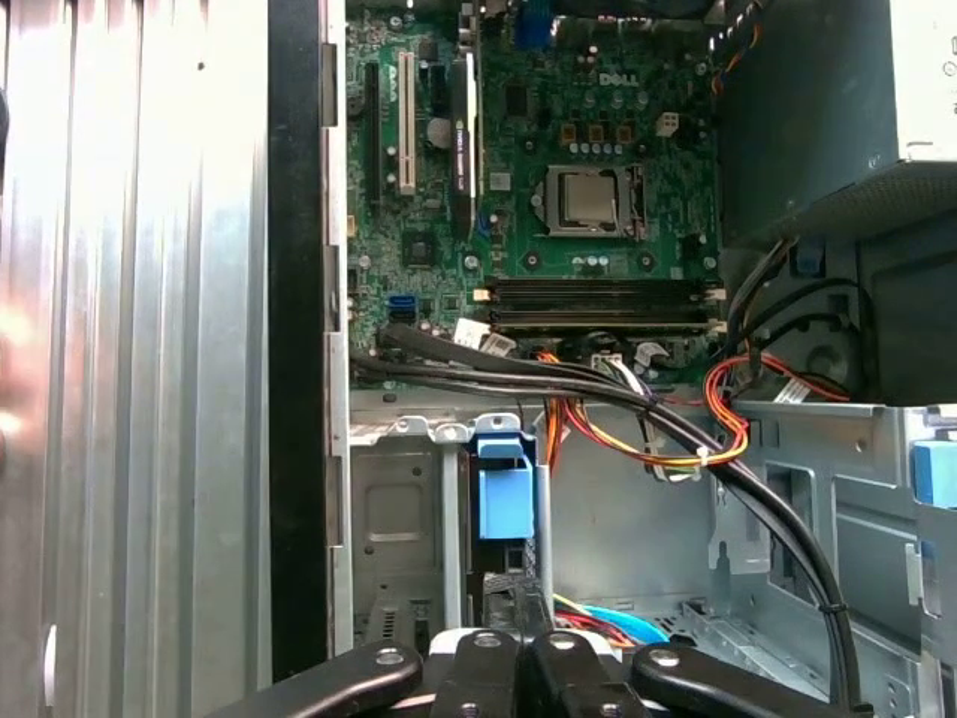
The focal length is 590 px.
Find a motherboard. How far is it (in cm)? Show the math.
Location: (533, 186)
Edges: (532, 338), (533, 37)
Size in the image = √((533 - 532)² + (338 - 37)²) = 301 px
Real size ≈ 19.6 cm
Distance from the camera = focal length · real size / size in the image = 590 · 19.6 / 301 = 38.4 cm
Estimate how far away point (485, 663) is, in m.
0.101
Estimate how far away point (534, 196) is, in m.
0.373
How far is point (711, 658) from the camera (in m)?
0.104
